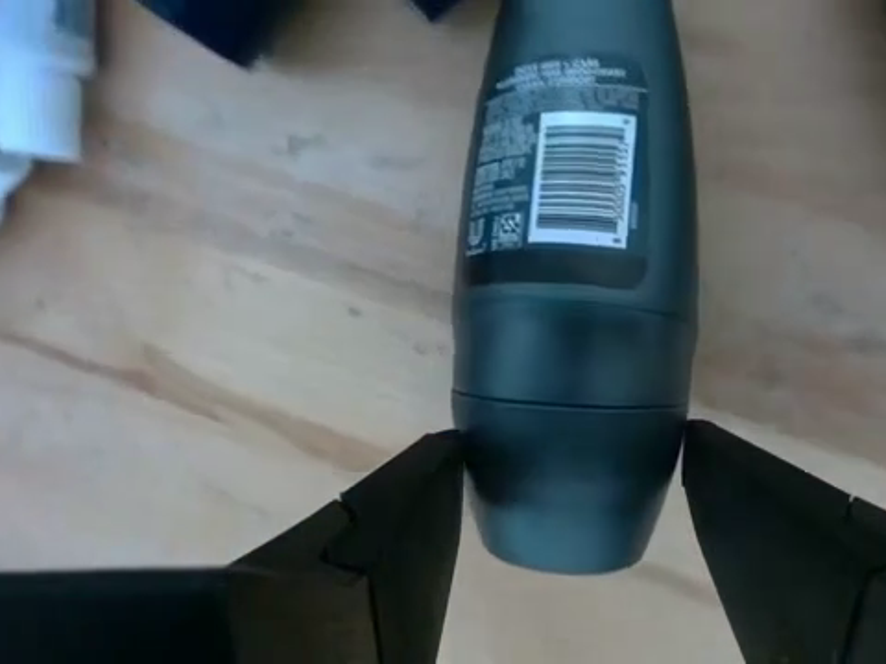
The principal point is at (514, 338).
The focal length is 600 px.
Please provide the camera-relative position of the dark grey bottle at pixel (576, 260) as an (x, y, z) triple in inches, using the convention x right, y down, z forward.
(0.4, -0.5, 3.8)
